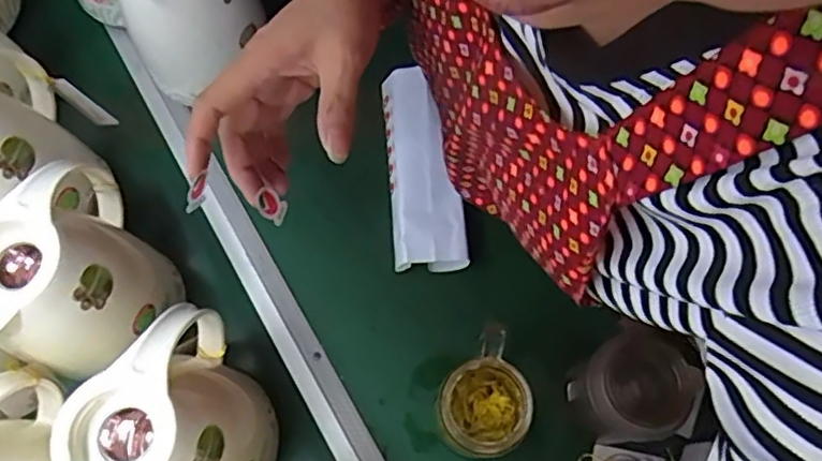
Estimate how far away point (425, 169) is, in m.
0.678
